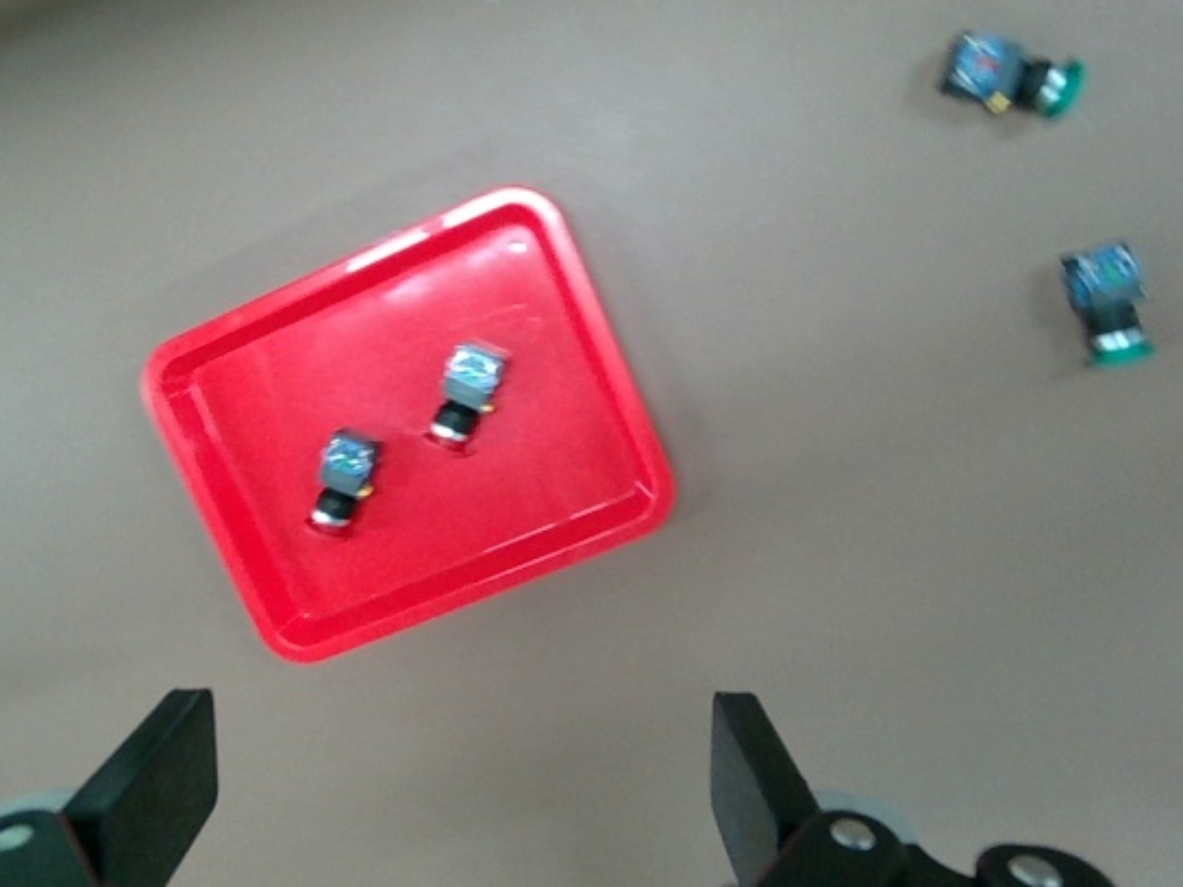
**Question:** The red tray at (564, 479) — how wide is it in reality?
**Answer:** 326 mm

